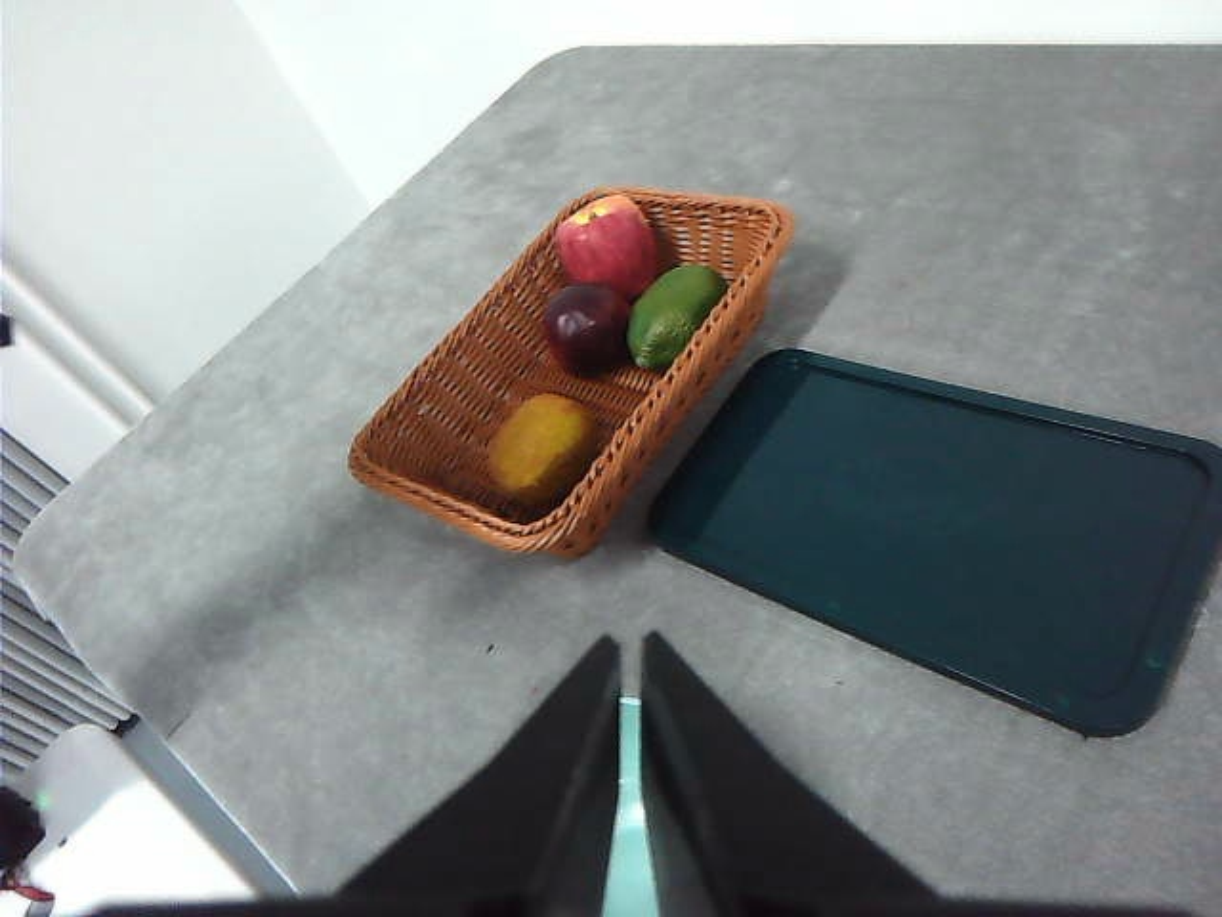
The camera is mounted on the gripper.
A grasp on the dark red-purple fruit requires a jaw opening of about 5.1 centimeters.
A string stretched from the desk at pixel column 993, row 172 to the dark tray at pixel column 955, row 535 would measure 30.4 centimeters.
